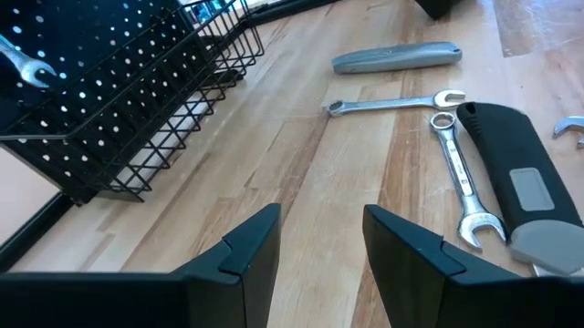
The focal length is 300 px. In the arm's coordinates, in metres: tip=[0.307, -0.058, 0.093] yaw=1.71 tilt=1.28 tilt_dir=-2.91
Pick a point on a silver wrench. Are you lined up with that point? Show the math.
Silver wrench: at (29, 65)
Where the gripper would land, going straight down: (363, 322)
Error right in the image ≈ -0.270 m
Error up in the image ≈ 0.222 m
Image right, in the arm's axes = (cos(yaw), sin(yaw)) = (cos(1.71), sin(1.71)) = (-0.139, 0.990)
Image up, in the arm's axes = (-sin(yaw), cos(yaw)) = (-0.990, -0.139)
Move = error right × image right + error up × image up = -0.270 × (-0.139, 0.990) + 0.222 × (-0.990, -0.139) = (-0.182, -0.298) m
Target = tip + move = (0.307, -0.058) + (-0.182, -0.298) = (0.125, -0.356) m
Distance to move = √((-0.182)² + (-0.298)²) = 0.349 m
Lined up (within 0.02 m)? 0.349 ≥ 0.02, so no
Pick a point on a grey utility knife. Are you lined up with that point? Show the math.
Grey utility knife: at (398, 57)
Where the gripper would land, going straight down: (363, 322)
Error right in the image ≈ 0.090 m
Error up in the image ≈ 0.249 m
Image right, in the arm's axes = (cos(yaw), sin(yaw)) = (cos(1.71), sin(1.71)) = (-0.139, 0.990)
Image up, in the arm's axes = (-sin(yaw), cos(yaw)) = (-0.990, -0.139)
Move = error right × image right + error up × image up = 0.090 × (-0.139, 0.990) + 0.249 × (-0.990, -0.139) = (-0.259, 0.054) m
Target = tip + move = (0.307, -0.058) + (-0.259, 0.054) = (0.048, -0.004) m
Distance to move = √((-0.259)² + 0.054²) = 0.265 m
Lined up (within 0.02 m)? 0.265 ≥ 0.02, so no
